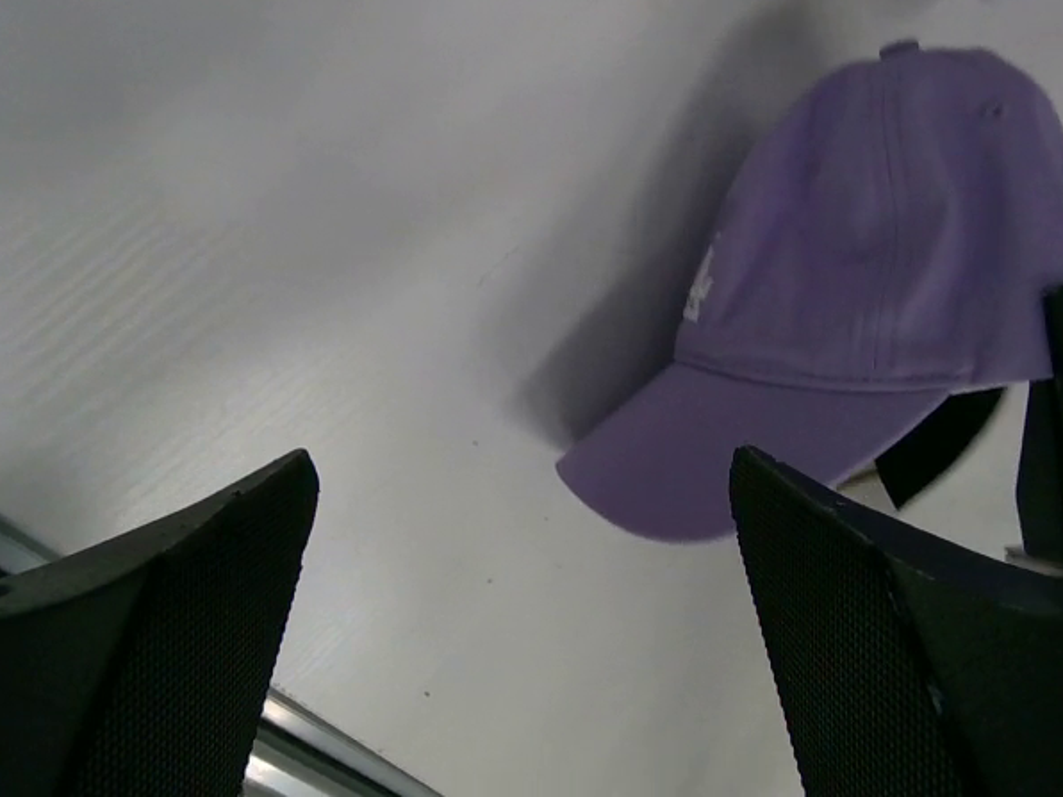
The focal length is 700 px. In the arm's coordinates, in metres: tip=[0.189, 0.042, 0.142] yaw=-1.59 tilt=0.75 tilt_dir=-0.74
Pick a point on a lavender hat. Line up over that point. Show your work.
Lavender hat: at (880, 280)
Going straight down, the gripper lands at: (333, 318)
Offset right in the picture ≈ 0.157 m
Offset up in the picture ≈ 0.015 m
Picture right, in the arm's axes = (cos(yaw), sin(yaw)) = (cos(-1.59), sin(-1.59)) = (-0.019, -1.000)
Picture up, in the arm's axes = (-sin(yaw), cos(yaw)) = (1.000, -0.019)
Move = offset right × picture right + offset up × picture up = 0.157 × (-0.019, -1.000) + 0.015 × (1.000, -0.019) = (0.012, -0.157) m
Goal = tip + move = (0.189, 0.042) + (0.012, -0.157) = (0.201, -0.115) m
Distance to move = √(0.012² + (-0.157)²) = 0.157 m
Lined up before moving (within 0.02 m)? 0.157 ≥ 0.02, so no
